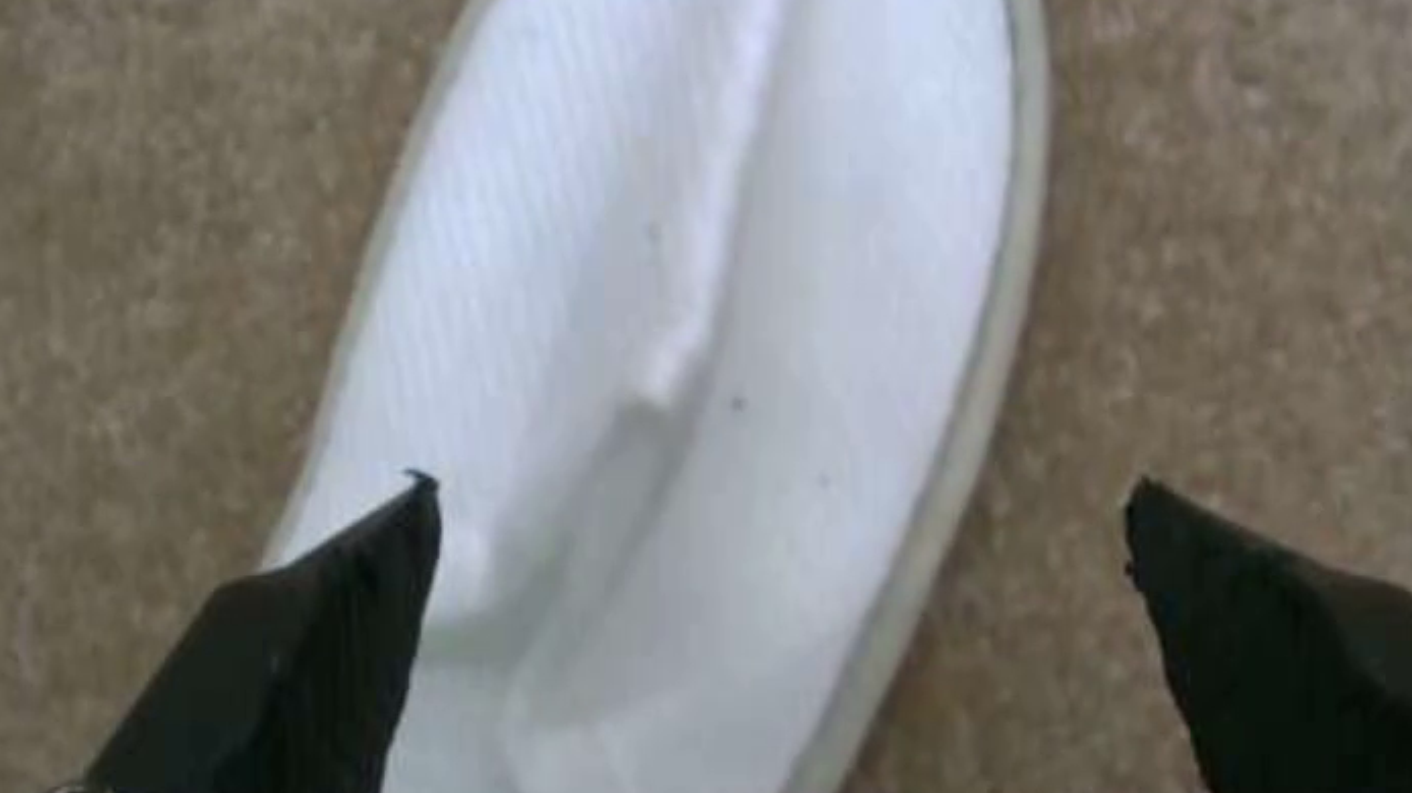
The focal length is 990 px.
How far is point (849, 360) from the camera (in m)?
0.159
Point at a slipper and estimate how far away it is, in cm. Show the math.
Pixel: (759, 291)
Edges: (312, 443), (907, 637)
Size in pixels = √((907 − 312)² + (637 − 443)²) = 626 px
Physical size ≈ 10.6 cm
Distance from the camera = focal length × physical size / size in pixels = 990 × 10.6 / 626 = 16.8 cm
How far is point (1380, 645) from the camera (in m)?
0.092
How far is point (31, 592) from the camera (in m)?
0.179
